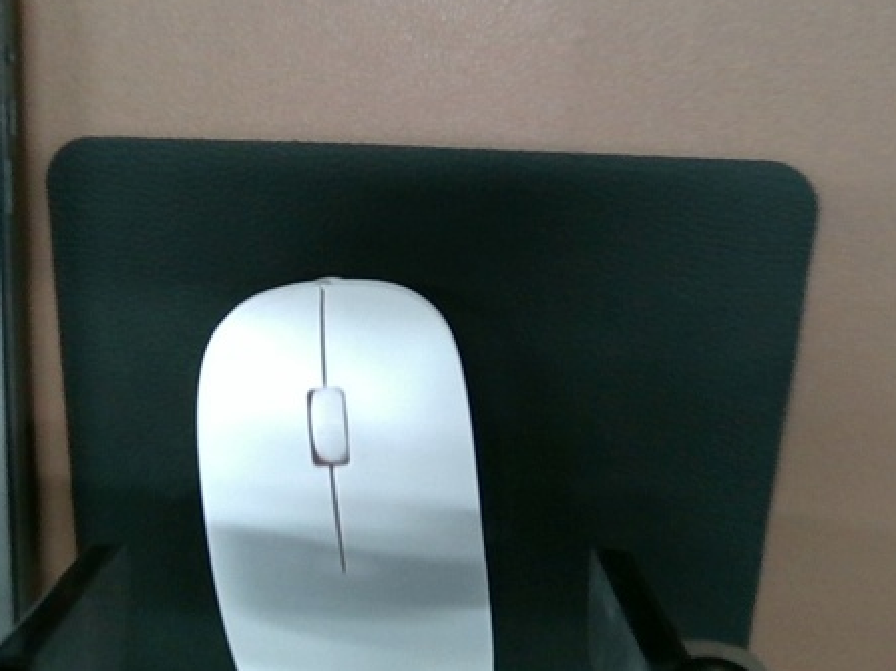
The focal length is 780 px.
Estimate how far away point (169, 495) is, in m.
0.177
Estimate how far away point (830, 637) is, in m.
0.179
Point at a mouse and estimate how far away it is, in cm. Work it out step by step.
Pixel: (338, 475)
Edge pixels: (205, 526), (479, 498)
Size in the image = sqrt((479 - 205)**2 + (526 - 498)**2) = 275 px
Physical size ~ 5.5 cm
Depth = focal length * physical size / size in the image = 780 * 5.5 / 275 = 15.6 cm
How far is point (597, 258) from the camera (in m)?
0.157
